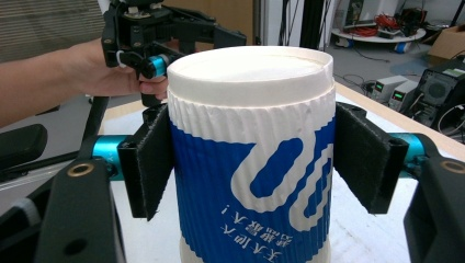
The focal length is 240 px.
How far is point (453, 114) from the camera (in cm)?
133.0
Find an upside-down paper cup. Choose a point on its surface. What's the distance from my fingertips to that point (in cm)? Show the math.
Where the fingertips would meet: pixel (251, 149), depth ≈ 11.2 cm
Upside-down paper cup: pixel (249, 159), depth ≈ 7.2 cm
Forward = object depth - fingertip depth = 7.2 - 11.2 = -4.0 cm
Right of the fingertips ≈ -0.4 cm
Down from the fingertips ≈ 0.0 cm
Total distance = √(forward² + right² + down²) = √((-4.0)² + (-0.4)² + 0.0²) = 4.0 cm
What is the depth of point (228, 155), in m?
0.072
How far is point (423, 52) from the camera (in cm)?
247.0
